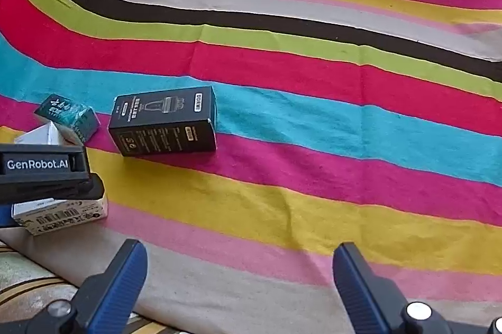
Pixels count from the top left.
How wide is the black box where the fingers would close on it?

That'd be about 5.0cm.

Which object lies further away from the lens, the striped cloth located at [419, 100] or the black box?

Probably the striped cloth.

